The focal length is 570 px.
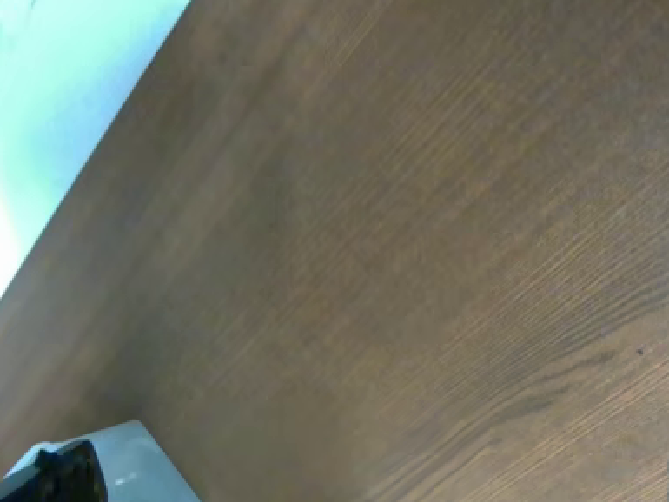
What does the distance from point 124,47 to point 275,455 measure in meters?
0.360

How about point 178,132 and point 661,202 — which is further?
point 178,132

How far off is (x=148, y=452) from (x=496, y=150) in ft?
1.290

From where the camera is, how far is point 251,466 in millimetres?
478

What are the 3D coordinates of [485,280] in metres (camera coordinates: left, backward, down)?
(-0.103, -0.376, 0.020)

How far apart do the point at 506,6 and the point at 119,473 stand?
1.510 ft

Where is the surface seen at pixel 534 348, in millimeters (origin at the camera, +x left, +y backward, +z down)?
(-132, -362, 64)

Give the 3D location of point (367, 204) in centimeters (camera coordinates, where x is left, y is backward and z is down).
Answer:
(-2.5, -41.5, -3.4)

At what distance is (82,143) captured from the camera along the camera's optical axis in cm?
53.6

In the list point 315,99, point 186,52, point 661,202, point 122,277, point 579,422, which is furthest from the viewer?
point 122,277

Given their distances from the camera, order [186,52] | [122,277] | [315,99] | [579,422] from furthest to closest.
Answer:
[122,277]
[186,52]
[315,99]
[579,422]

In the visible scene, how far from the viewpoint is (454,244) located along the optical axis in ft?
1.264

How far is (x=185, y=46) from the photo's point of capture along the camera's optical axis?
488 millimetres

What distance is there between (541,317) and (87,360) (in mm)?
435

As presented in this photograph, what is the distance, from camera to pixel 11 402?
2.067 ft

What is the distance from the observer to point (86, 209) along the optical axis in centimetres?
55.7

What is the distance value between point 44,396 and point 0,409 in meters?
0.078

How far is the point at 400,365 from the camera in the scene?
408mm

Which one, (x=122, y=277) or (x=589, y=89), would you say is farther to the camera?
(x=122, y=277)

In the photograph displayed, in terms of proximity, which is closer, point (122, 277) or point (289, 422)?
point (289, 422)

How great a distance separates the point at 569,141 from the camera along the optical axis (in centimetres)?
34.6

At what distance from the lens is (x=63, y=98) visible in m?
0.485

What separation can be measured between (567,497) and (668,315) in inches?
5.38
